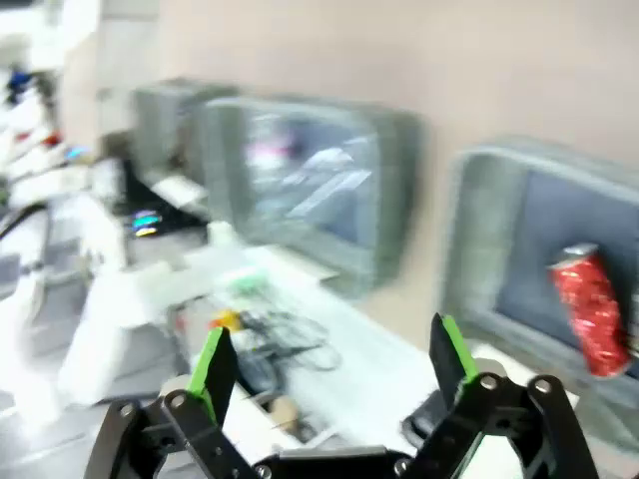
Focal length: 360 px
What's the additional depth of the point at (x=210, y=246) compared with the point at (x=486, y=383)? Use metres. -> 0.824 metres.
Which is closest to the camera between the point at (x=355, y=254) and the point at (x=449, y=131)? -> The point at (x=449, y=131).
Range to the point at (x=161, y=209)? Use metres. -> 2.008 metres.
If you measured from the camera, would the point at (x=182, y=126) or the point at (x=392, y=66) be closer? -> The point at (x=392, y=66).
